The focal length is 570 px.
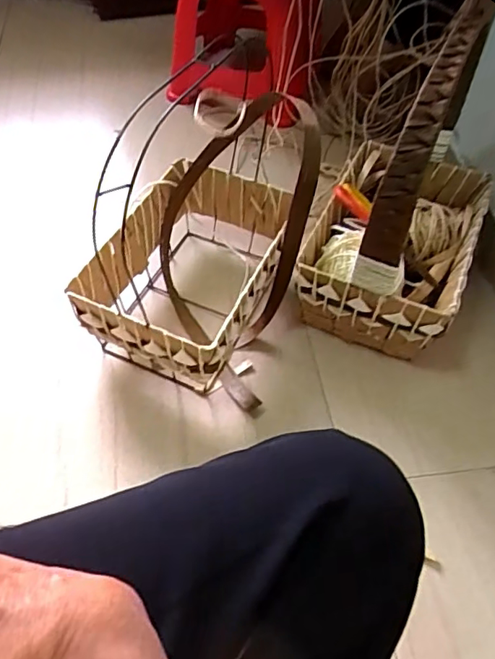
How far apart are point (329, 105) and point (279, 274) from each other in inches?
25.21

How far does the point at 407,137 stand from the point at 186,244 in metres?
0.522

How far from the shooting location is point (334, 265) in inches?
33.34

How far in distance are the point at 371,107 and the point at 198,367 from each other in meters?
0.747

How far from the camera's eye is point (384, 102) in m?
1.179

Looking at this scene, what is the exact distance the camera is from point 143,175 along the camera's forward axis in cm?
95.0

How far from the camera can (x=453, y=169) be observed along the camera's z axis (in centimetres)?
98.6

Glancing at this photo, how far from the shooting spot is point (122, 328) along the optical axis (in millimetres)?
765

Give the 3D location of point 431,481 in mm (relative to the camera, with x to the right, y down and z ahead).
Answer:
(252, 207, 794)

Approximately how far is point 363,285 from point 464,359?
0.256 m

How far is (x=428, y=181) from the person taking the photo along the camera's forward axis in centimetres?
100.1

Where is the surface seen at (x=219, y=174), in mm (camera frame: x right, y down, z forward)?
(-47, -259, 930)

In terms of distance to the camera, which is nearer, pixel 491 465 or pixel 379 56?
pixel 491 465

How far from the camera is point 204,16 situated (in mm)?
1486

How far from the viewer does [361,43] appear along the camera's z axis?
113.4 cm

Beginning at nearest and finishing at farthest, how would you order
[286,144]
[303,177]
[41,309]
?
1. [303,177]
2. [286,144]
3. [41,309]

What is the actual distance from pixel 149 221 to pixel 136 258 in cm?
7.7

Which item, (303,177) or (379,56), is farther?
(379,56)

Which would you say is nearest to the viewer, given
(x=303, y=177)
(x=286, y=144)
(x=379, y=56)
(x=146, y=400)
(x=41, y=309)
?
(x=303, y=177)

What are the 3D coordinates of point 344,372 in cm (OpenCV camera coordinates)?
(15.3, 6.8, 90.3)

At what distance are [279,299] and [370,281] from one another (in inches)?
6.64

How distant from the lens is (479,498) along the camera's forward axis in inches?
31.05

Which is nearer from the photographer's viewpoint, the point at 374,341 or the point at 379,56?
the point at 374,341
